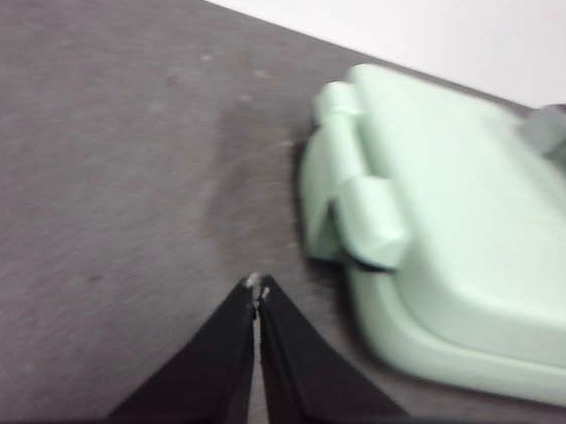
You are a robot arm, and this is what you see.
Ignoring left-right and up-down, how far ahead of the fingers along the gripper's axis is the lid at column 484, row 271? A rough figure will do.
Around 3 inches to go.
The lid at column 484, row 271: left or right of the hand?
From what I can see, right.
